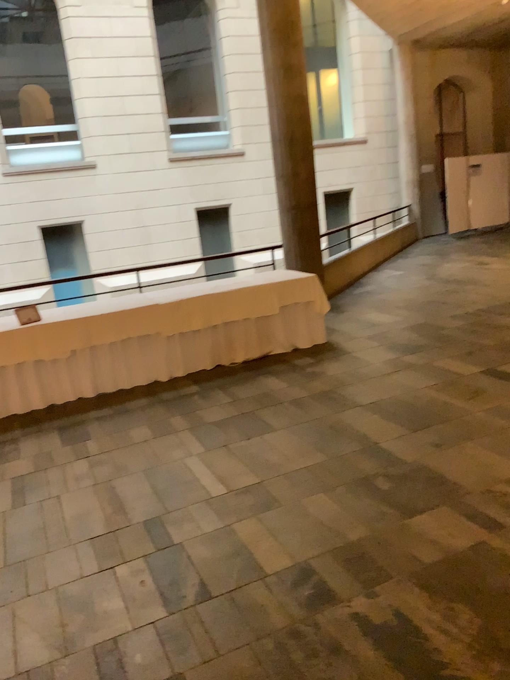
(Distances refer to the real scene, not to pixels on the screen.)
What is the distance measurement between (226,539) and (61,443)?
1.91 meters

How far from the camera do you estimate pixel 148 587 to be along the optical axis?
7.92 ft

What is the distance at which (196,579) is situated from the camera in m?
2.43

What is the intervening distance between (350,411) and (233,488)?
123 centimetres

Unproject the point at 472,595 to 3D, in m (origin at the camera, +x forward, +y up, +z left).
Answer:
(2.13, -0.99, -0.82)

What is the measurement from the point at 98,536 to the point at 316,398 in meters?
2.07

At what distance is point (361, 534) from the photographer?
260cm

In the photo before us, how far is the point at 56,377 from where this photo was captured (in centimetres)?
497

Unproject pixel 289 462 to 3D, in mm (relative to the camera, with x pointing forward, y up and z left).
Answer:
(3396, -777, -214)

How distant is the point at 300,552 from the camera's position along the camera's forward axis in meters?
2.53

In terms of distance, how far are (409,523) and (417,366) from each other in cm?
234

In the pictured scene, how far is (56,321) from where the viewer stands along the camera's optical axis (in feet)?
16.3

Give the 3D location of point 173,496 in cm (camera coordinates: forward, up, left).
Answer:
(315, -91, 45)

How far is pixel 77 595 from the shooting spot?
242cm

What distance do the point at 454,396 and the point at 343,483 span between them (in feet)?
4.77

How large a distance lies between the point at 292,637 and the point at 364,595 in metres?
0.34

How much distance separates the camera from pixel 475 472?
3.00 meters

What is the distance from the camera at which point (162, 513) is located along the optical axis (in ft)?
9.81
